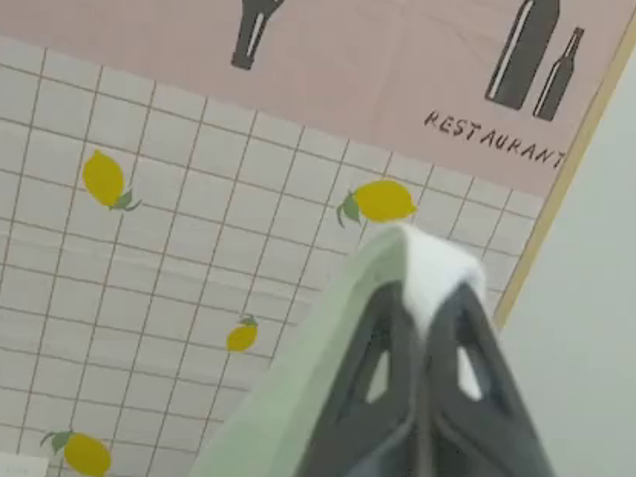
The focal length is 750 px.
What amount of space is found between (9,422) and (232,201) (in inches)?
14.34

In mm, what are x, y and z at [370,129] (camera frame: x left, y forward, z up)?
(-55, 780, 114)

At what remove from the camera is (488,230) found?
2.773 feet

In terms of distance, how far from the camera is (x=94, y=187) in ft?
2.526

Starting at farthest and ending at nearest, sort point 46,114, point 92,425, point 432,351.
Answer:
point 92,425
point 46,114
point 432,351

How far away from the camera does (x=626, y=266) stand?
1106 mm

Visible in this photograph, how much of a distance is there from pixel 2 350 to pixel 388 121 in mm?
480

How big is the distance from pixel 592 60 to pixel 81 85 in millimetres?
516

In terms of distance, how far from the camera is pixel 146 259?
0.809m

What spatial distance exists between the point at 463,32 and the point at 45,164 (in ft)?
1.419

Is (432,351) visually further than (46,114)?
No

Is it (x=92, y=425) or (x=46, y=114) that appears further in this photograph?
(x=92, y=425)

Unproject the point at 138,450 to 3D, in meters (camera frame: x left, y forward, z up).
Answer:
(0.212, 0.911, -0.252)

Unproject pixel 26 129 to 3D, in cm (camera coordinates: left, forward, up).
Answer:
(27.4, 73.9, 10.4)

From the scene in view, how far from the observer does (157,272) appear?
817 mm

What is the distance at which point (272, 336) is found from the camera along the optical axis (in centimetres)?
86.7

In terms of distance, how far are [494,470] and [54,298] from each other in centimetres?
79.9

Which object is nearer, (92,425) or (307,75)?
(307,75)

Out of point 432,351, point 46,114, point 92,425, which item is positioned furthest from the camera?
point 92,425

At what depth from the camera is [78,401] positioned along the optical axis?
87.1cm

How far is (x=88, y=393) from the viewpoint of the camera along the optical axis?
2.851 feet

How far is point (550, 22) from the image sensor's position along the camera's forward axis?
0.755 meters

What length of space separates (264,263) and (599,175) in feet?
1.691
